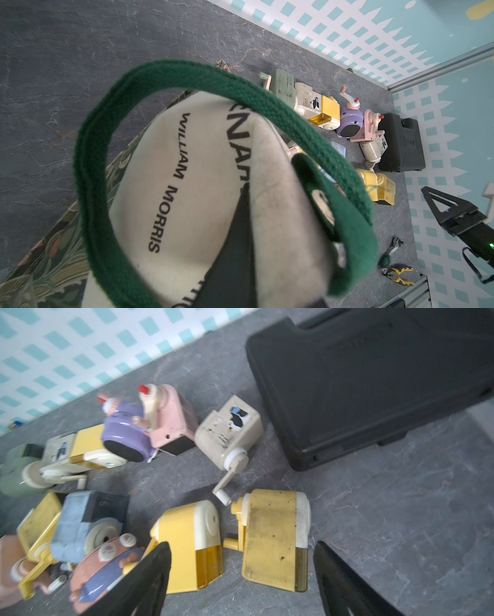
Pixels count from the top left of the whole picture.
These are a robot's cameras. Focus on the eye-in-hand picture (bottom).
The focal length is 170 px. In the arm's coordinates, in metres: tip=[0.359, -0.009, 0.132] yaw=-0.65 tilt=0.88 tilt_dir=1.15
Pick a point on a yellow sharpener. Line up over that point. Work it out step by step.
Yellow sharpener: at (275, 539)
Where the gripper would land: (265, 548)
Error right in the image ≈ 0.010 m
Error up in the image ≈ 0.007 m
Image right, in the arm's axes = (cos(yaw), sin(yaw)) = (cos(-0.65), sin(-0.65)) = (0.796, -0.605)
Image up, in the arm's axes = (-sin(yaw), cos(yaw)) = (0.605, 0.796)
Move = error right × image right + error up × image up = 0.010 × (0.796, -0.605) + 0.007 × (0.605, 0.796) = (0.012, 0.000) m
Target = tip + move = (0.359, -0.009) + (0.012, 0.000) = (0.371, -0.009) m
Distance to move = √(0.012² + 0.000²) = 0.012 m
Lined up already (within 0.02 m)? 0.012 < 0.02, so yes
